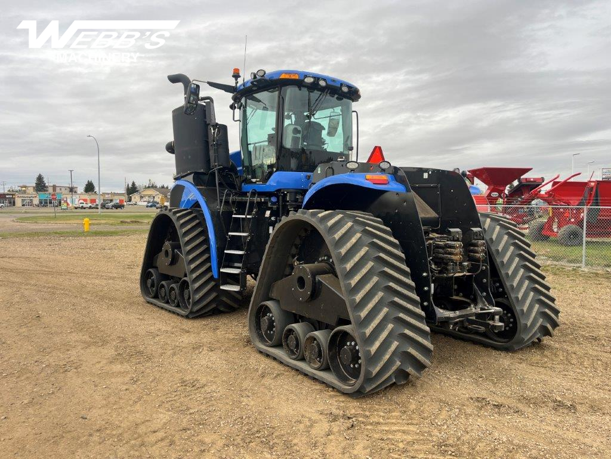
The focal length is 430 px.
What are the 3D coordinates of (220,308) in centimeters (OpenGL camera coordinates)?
(-126, -117, -643)

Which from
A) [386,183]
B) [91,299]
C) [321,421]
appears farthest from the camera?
[91,299]

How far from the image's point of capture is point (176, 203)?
7434 mm

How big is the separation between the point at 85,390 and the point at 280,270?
217 cm

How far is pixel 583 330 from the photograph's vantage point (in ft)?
18.4

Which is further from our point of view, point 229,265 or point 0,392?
point 229,265

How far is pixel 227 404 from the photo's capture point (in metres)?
3.55

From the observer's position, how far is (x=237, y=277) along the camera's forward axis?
638 centimetres

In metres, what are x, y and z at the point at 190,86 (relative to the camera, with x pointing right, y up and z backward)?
(-1.56, 1.92, -5.83)

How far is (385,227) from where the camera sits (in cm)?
391

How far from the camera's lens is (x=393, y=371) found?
135 inches

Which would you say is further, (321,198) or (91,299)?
(91,299)

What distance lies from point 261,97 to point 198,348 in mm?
3415

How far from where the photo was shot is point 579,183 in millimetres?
16109

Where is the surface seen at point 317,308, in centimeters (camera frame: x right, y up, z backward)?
(11, -74, -409)

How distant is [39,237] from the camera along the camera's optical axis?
19734 millimetres

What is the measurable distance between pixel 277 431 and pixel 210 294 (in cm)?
341

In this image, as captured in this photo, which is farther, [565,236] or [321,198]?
[565,236]

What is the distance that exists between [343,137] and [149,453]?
15.3 ft

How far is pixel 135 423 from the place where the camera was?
10.7ft

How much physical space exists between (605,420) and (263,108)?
504 cm

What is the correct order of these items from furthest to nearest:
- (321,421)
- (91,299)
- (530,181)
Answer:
(530,181) > (91,299) > (321,421)

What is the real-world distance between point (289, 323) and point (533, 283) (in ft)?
8.85
